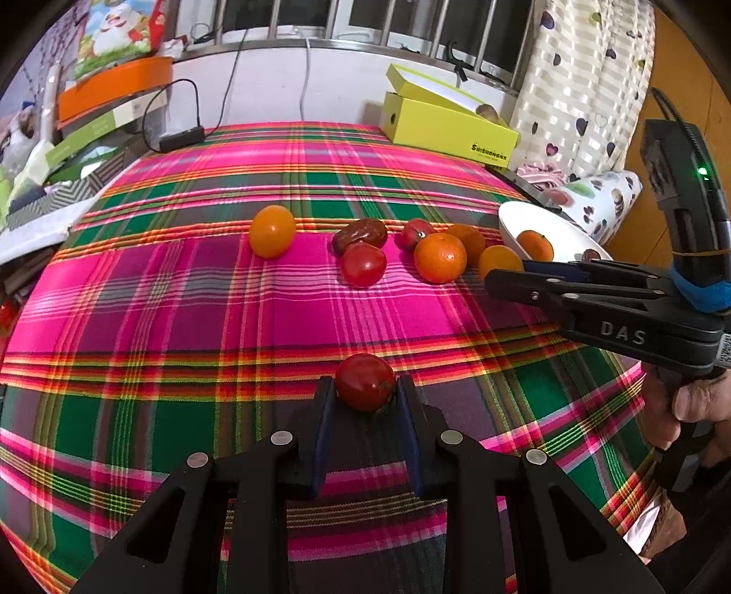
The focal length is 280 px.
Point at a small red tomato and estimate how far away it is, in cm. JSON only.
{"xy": [364, 378], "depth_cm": 11.4}
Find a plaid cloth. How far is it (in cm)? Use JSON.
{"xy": [166, 347], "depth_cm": 12.8}
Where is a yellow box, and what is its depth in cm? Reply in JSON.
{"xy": [430, 114], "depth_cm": 41.6}
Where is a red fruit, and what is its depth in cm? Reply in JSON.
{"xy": [417, 230], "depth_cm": 20.3}
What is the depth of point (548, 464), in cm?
5.9
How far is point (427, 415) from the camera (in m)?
0.091
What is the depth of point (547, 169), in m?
0.689
